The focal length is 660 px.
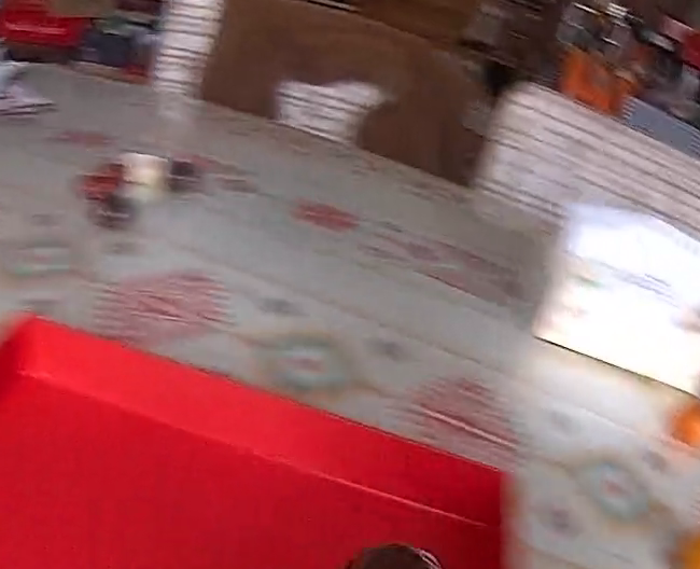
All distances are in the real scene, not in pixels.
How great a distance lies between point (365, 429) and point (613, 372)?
26.5 centimetres

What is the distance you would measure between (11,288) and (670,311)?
1.447 feet

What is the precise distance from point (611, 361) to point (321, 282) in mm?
217

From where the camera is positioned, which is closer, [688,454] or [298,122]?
[688,454]

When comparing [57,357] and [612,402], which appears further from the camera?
[612,402]

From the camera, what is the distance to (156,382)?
0.906 feet

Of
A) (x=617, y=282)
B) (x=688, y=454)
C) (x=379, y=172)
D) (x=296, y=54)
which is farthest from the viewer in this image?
(x=296, y=54)

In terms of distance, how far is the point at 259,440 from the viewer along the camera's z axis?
0.279 m

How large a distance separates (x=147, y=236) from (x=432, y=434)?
23.8cm

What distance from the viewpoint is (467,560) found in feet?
0.848

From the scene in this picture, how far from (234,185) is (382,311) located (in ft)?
0.668

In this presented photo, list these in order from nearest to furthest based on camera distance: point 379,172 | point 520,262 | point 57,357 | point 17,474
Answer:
point 17,474
point 57,357
point 520,262
point 379,172

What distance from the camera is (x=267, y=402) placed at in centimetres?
27.1

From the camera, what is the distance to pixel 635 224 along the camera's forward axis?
0.456 metres

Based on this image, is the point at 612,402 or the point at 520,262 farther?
the point at 520,262

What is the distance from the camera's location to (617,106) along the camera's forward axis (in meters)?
2.618

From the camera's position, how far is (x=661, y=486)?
351mm

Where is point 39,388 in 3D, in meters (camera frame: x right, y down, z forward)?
(-0.144, 0.042, 0.281)

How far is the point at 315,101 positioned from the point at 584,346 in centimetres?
60.6

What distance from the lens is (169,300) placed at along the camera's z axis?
15.00 inches

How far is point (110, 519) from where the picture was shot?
0.231 metres

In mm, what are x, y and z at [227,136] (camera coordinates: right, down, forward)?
(-127, -157, 675)

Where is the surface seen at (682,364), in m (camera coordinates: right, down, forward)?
(0.248, 0.052, 0.450)
